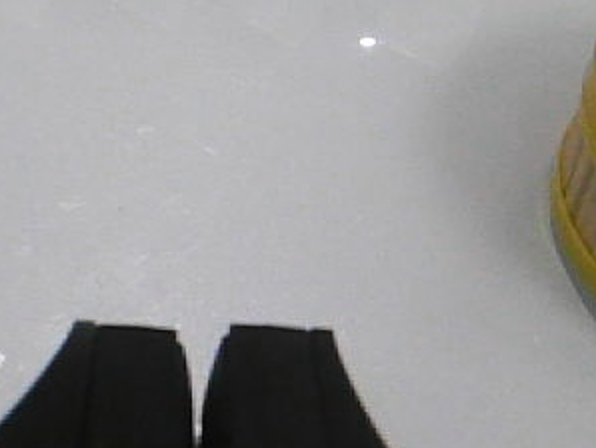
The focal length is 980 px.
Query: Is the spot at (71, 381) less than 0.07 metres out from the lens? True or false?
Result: False.
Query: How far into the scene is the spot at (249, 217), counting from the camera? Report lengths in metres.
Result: Roughly 0.461 metres.
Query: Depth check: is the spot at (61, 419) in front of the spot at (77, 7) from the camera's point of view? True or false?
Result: True.
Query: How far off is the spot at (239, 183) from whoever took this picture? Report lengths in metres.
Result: Roughly 0.476 metres.
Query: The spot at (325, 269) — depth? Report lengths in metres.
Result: Roughly 0.443 metres.
